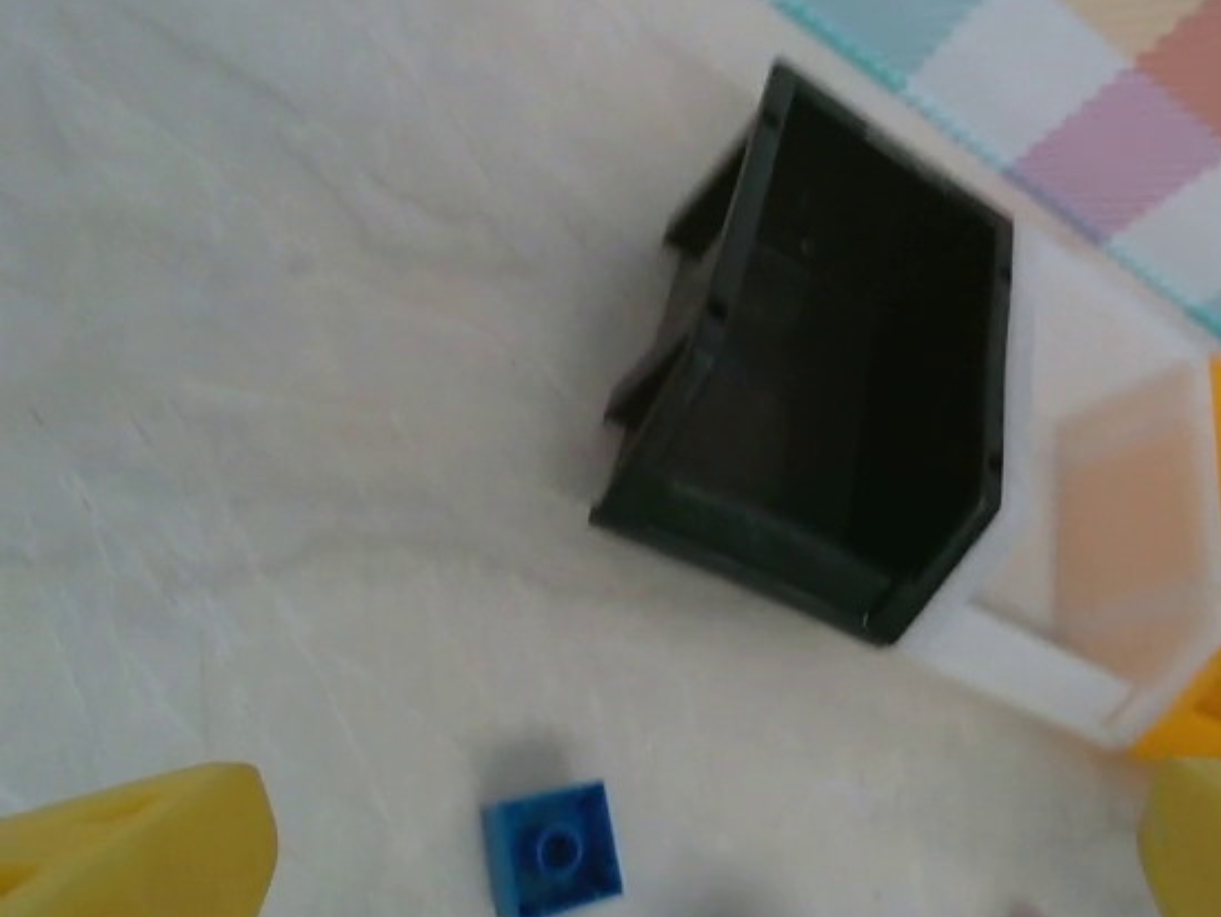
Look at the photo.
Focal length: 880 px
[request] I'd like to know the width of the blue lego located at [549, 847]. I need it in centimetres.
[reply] It measures about 3.6 centimetres.
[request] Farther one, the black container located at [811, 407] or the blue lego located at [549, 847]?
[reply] The black container, it's more distant.
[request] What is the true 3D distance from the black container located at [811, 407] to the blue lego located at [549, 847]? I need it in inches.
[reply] roughly 8.0 inches
